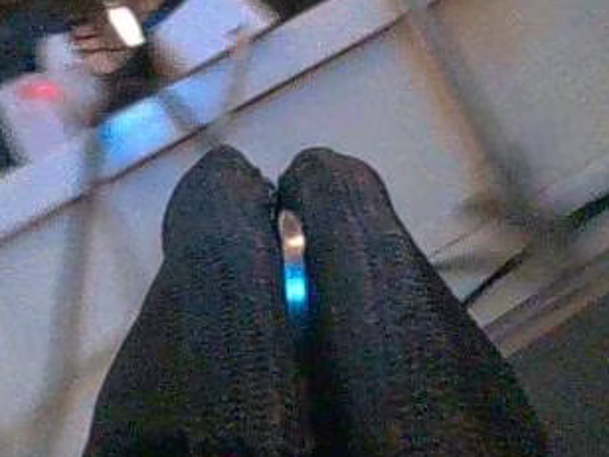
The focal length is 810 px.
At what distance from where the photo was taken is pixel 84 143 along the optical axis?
1.687ft

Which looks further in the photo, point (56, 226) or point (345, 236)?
point (56, 226)

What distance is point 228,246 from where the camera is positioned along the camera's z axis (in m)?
0.075

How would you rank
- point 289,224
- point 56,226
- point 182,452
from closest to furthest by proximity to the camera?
point 182,452 < point 289,224 < point 56,226

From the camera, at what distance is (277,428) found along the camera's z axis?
2.44 inches

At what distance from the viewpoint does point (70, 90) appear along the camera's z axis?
52.5 cm

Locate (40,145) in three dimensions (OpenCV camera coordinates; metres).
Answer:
(-0.190, -0.059, 0.556)

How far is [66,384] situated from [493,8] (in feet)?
1.304

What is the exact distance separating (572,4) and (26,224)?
0.420 metres

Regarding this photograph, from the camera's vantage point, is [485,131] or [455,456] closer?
[455,456]

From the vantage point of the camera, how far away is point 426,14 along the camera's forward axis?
546 mm

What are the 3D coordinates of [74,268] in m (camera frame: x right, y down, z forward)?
(-0.152, 0.027, 0.520)

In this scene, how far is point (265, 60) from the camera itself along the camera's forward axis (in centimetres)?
53.0

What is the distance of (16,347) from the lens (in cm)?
51.8

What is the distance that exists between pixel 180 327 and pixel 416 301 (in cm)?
2.0

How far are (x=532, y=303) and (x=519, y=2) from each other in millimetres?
218

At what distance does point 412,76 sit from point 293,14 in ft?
0.314

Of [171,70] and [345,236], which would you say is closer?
[345,236]

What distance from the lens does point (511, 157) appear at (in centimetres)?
54.0

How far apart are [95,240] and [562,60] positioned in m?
0.359

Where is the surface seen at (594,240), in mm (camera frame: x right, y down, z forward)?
(191, 6, 558)

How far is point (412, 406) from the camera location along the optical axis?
0.065 meters

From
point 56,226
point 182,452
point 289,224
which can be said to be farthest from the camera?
point 56,226
